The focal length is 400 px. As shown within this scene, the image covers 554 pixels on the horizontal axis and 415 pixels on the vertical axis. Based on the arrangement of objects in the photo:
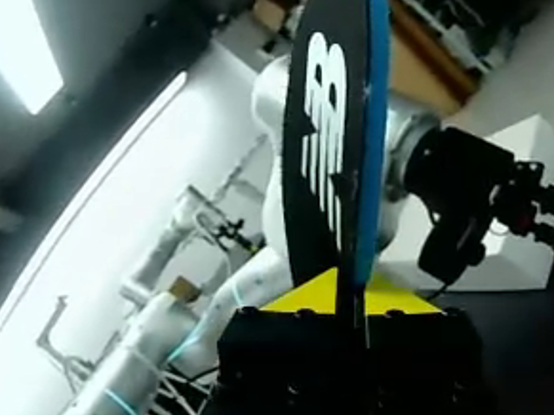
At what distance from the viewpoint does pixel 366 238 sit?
0.343ft

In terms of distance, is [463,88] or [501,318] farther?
[463,88]

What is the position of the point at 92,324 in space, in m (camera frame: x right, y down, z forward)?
(-2.189, 1.439, 4.269)

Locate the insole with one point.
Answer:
(334,157)

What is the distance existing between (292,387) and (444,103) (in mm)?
3742

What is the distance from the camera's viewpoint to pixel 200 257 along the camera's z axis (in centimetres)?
443.9

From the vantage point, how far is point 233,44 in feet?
16.906

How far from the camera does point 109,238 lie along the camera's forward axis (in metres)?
4.503

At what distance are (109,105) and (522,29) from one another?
475.6 centimetres

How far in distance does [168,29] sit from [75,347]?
13.754 feet

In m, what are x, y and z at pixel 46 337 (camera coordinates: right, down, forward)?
(-1.250, 0.747, 1.838)

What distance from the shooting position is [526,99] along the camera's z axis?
2.354 m

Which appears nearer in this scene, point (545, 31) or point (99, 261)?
point (545, 31)

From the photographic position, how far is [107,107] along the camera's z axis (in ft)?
15.282

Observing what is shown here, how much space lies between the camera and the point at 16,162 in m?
4.004

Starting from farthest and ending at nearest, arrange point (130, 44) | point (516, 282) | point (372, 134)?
1. point (130, 44)
2. point (516, 282)
3. point (372, 134)

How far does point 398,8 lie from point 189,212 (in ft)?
8.757

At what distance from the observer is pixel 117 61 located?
4729 millimetres
